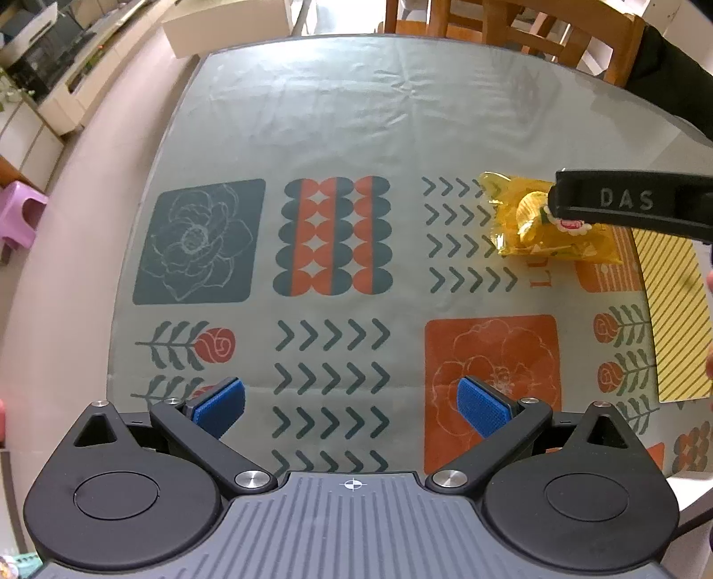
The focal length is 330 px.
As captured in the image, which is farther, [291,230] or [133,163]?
[133,163]

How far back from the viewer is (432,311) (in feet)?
0.701

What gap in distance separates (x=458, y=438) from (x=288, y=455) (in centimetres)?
10.7

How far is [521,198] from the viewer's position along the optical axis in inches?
8.06

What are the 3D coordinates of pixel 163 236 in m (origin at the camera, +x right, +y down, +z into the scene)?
(-0.151, -0.055, 0.232)

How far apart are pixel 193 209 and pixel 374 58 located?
25.1cm

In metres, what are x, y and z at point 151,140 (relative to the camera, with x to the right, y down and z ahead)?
(-0.983, -0.799, 1.260)

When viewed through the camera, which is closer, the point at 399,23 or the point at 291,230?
the point at 291,230

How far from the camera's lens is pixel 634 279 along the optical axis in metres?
0.219

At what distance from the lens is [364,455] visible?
0.189 meters

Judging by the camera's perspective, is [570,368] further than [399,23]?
No

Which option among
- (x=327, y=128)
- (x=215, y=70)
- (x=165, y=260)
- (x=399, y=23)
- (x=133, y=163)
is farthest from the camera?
(x=133, y=163)

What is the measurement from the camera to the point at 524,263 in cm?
22.3

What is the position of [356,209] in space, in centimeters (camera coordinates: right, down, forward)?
(0.2, -6.9, 23.5)

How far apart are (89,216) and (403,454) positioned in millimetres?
1675

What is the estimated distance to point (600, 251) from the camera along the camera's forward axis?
19.2 centimetres

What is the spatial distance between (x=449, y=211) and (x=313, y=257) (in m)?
0.105

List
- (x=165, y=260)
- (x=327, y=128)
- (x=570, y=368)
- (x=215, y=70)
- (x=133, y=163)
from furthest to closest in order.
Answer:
1. (x=133, y=163)
2. (x=215, y=70)
3. (x=327, y=128)
4. (x=165, y=260)
5. (x=570, y=368)

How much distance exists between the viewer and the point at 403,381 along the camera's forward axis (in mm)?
202

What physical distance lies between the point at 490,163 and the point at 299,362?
220mm

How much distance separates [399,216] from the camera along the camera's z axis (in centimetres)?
23.3

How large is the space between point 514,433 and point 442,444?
13.0cm

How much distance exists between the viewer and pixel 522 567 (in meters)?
0.034
